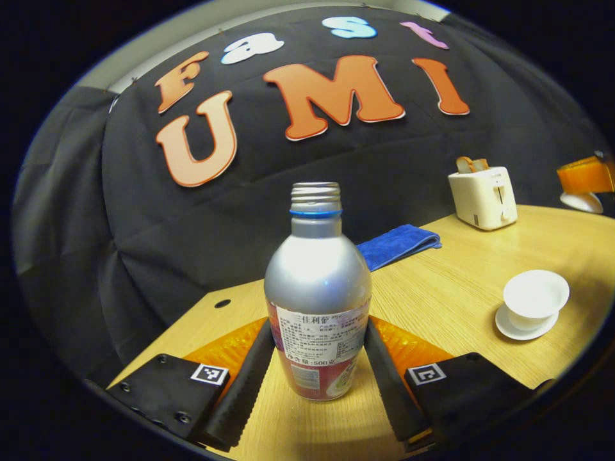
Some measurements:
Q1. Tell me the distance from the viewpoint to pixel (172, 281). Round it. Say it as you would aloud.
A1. Fifty-seven centimetres

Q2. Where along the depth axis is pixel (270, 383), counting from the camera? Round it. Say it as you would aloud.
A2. Seventeen centimetres

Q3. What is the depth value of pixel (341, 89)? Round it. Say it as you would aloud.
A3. Forty-five centimetres

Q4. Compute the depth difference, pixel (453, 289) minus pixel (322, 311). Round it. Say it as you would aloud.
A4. Fifteen centimetres

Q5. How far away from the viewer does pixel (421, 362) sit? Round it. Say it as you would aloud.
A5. Seven centimetres

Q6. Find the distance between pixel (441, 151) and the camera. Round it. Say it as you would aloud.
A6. Fifty centimetres

